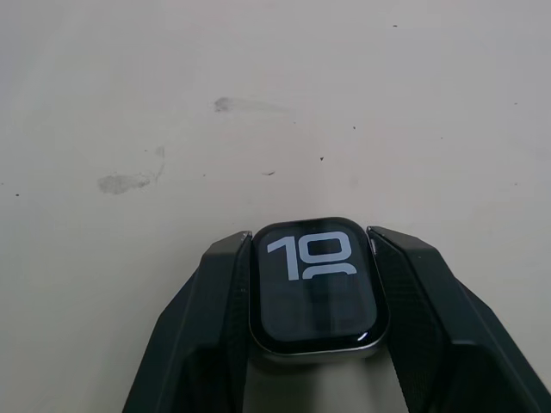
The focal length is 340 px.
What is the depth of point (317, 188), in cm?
12.9
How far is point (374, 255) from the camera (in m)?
0.09
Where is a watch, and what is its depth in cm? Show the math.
Location: (315, 296)
Edges: (309, 219), (323, 354)
Apparent size = √((323 − 309)² + (354 − 219)²) = 136 px
Actual size ≈ 3.6 cm
Depth = focal length × actual size ÷ apparent size = 340 × 3.6 ÷ 136 = 9.0 cm
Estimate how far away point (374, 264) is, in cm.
9.1
